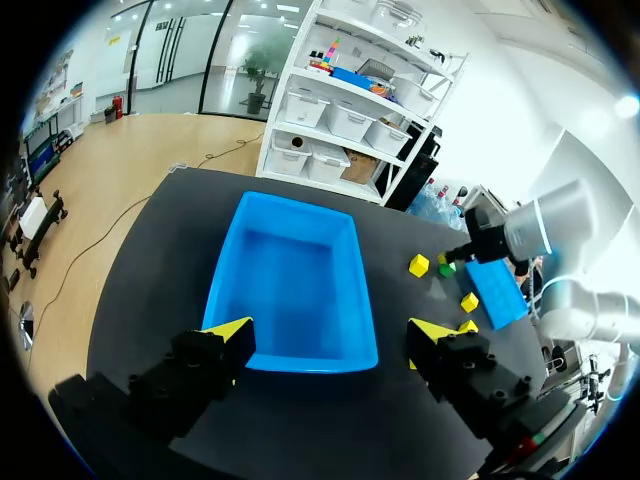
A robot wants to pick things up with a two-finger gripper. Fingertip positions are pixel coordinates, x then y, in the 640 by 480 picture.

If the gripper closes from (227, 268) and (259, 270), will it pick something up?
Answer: No

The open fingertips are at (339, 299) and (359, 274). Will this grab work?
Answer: No

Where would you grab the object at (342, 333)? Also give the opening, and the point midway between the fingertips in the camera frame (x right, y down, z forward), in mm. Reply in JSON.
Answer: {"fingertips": [[213, 262], [239, 268]], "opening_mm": 33, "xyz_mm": [-121, 24, 225]}

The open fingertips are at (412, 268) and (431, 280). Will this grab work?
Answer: No

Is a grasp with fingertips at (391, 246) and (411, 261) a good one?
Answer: No

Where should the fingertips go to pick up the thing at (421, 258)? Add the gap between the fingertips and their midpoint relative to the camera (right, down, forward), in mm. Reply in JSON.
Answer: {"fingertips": [[406, 260], [425, 275]], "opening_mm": 54, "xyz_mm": [183, 50, 417]}

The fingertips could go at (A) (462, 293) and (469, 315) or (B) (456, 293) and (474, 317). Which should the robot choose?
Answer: A

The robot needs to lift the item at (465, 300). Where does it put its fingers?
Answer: [[460, 290], [472, 319]]

